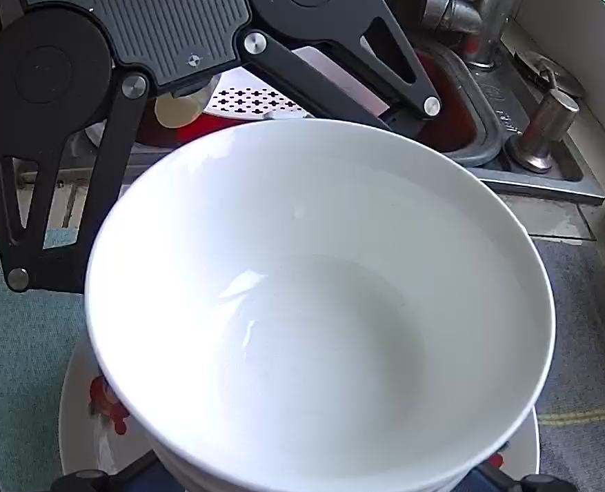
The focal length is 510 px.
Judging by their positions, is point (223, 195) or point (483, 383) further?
point (223, 195)

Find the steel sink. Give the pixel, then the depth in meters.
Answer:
(576, 186), 0.360 meters

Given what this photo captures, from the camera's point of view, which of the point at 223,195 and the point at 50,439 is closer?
the point at 223,195

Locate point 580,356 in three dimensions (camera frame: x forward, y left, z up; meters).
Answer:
(0.262, -0.162, -0.059)

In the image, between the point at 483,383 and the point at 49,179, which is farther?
the point at 49,179

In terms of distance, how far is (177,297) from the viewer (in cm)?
13.1

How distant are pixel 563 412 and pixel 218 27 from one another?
0.796 feet

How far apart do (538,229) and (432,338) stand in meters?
0.233

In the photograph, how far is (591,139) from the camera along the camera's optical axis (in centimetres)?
43.2

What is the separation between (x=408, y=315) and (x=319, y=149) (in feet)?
0.179

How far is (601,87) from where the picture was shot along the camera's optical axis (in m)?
0.454

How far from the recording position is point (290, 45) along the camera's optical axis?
0.162 metres

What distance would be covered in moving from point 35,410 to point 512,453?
0.210m

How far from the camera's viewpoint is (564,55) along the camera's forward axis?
20.16 inches

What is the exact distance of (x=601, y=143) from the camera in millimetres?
431

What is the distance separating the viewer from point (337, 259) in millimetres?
154

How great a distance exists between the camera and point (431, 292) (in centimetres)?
14.4

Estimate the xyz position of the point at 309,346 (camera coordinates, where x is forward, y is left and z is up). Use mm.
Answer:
(145, -2, -29)
